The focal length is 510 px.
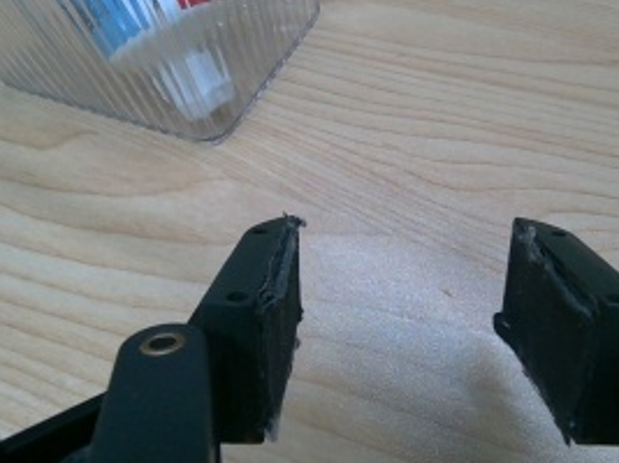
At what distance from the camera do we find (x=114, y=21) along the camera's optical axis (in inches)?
5.50

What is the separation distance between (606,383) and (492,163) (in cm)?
8.9

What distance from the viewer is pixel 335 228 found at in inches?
5.64

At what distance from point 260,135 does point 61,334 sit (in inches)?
3.22

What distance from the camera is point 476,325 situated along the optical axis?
12.1 centimetres

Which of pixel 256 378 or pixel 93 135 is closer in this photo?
pixel 256 378

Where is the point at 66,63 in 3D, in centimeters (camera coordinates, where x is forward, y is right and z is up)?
(16.7, -7.6, 5.3)

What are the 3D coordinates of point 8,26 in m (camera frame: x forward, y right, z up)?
(0.165, -0.091, 0.063)

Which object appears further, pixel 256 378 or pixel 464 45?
pixel 464 45

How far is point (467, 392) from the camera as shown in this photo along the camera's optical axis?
0.113 metres

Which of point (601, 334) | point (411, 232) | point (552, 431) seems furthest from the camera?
point (411, 232)

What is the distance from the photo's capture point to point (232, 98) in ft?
0.541

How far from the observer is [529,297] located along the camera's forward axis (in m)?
0.088

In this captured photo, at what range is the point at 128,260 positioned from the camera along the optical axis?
0.149m

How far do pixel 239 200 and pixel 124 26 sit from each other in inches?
2.17

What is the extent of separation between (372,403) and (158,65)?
0.356ft

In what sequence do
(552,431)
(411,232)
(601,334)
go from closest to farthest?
(601,334) → (552,431) → (411,232)

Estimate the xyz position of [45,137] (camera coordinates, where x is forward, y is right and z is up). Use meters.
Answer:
(0.183, -0.090, 0.032)

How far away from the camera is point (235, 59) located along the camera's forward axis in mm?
159

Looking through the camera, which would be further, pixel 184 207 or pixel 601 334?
pixel 184 207

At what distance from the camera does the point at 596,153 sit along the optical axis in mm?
142

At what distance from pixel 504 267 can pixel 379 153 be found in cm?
5.2

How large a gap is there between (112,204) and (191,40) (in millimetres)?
55
